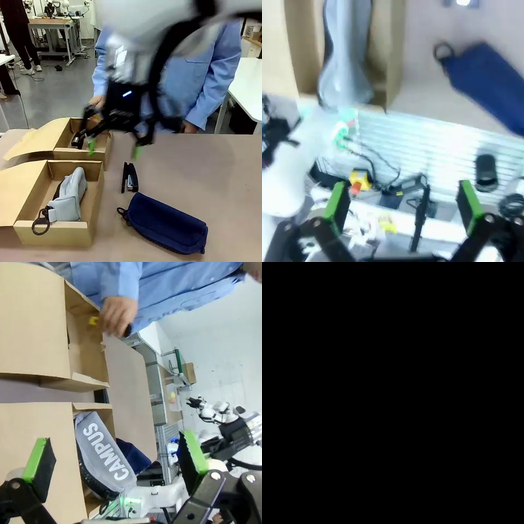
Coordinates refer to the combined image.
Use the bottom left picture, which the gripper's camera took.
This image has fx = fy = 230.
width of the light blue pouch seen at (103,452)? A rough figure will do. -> ~9 cm.
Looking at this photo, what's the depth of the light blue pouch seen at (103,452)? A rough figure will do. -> ~51 cm.
